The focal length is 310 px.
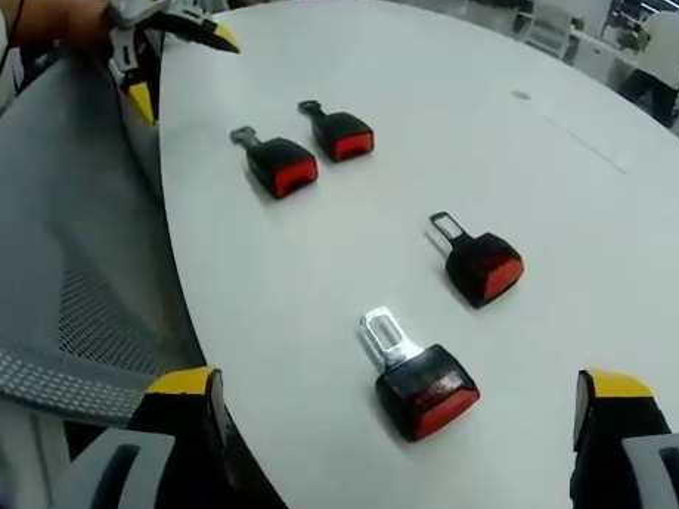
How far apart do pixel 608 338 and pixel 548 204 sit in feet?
0.577

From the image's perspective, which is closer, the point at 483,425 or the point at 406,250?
the point at 483,425

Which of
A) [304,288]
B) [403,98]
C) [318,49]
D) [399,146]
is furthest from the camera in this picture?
[318,49]

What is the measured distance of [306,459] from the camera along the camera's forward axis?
6.28 inches

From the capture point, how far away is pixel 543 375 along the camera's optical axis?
184mm

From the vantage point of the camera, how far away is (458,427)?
0.168m

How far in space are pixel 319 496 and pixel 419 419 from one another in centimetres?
7.8

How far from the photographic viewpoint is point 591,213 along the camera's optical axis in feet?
0.981

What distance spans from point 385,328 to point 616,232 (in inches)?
12.85

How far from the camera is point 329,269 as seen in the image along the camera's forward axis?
0.817ft

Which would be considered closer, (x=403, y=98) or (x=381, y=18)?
(x=403, y=98)

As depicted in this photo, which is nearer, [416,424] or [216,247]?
[416,424]

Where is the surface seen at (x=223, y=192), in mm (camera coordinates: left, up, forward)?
(123, 63, 310)

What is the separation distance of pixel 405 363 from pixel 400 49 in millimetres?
710

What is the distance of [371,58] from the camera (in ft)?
1.840

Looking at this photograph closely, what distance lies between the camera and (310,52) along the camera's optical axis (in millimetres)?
591

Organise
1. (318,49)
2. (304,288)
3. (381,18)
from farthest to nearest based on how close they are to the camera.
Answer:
(381,18) > (318,49) > (304,288)

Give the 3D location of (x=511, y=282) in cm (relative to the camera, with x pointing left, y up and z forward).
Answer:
(-13.7, -2.4, 22.4)

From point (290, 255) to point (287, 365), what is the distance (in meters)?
0.093

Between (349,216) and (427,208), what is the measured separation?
0.253ft

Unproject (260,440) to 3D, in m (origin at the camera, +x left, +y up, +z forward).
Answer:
(0.053, -0.115, 0.166)

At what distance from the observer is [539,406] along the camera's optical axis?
0.556ft

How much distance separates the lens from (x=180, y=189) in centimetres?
31.5
